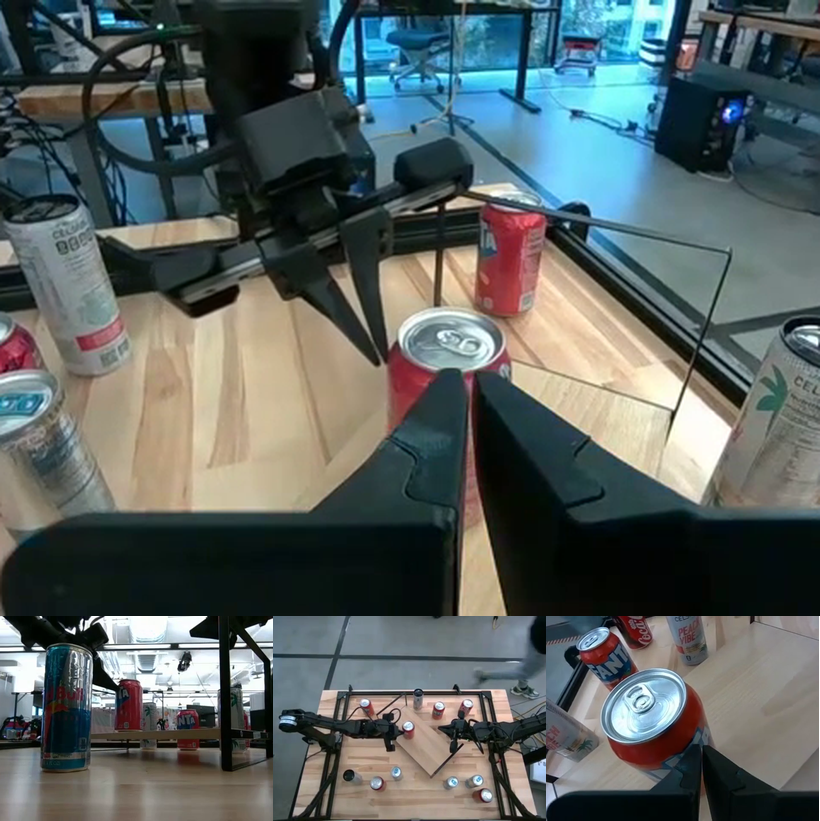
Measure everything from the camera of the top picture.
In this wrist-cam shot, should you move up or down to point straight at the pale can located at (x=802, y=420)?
down

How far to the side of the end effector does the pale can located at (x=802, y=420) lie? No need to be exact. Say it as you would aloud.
eight inches right

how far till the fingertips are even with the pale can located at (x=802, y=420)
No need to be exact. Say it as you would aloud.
seven inches

